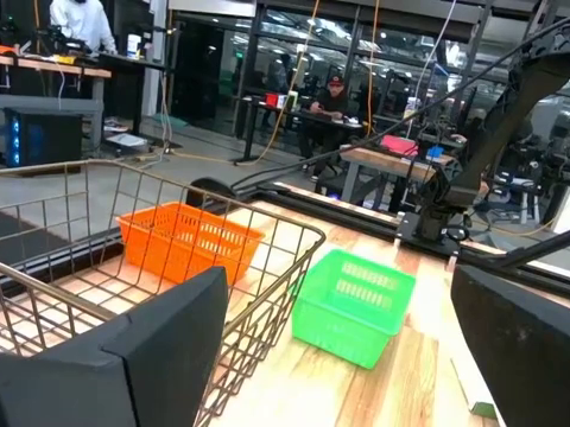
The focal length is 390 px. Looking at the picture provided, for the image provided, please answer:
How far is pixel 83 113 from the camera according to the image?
3.180 m

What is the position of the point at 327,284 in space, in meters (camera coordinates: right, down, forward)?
(0.054, 0.090, 0.489)

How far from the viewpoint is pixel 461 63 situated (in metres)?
3.301

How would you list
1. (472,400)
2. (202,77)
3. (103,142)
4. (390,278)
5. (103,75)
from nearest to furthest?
1. (472,400)
2. (390,278)
3. (103,75)
4. (103,142)
5. (202,77)

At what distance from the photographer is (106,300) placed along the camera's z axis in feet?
1.331

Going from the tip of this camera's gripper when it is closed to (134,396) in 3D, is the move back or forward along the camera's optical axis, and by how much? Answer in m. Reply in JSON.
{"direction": "back", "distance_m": 0.046}

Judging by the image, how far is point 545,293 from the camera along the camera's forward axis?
664 millimetres

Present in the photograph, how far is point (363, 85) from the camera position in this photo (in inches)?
139.57

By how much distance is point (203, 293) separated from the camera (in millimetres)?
89

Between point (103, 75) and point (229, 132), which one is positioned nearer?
point (103, 75)

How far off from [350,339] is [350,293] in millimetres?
123

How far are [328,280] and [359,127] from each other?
2.758 m

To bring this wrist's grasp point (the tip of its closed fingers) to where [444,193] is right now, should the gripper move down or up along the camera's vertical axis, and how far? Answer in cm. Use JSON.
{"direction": "up", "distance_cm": 5.6}

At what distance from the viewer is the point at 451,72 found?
334.1 centimetres

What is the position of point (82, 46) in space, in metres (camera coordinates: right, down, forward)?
(-1.601, -1.323, 3.148)

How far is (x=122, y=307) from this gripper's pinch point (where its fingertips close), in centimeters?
35.1

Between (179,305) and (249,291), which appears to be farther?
(249,291)

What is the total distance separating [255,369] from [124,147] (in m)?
3.563

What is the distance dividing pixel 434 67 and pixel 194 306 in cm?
370.9

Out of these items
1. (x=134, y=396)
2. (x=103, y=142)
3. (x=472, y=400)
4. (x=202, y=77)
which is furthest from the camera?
(x=202, y=77)

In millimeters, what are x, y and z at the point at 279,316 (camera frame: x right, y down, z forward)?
(-4, 95, 356)

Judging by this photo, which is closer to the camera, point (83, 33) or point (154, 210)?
point (154, 210)

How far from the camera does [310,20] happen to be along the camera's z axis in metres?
3.741

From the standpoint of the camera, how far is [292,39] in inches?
151.58

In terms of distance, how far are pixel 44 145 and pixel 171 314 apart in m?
3.349

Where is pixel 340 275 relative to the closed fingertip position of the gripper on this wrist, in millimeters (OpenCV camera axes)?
(56, 62, 395)

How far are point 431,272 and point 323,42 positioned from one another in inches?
140.72
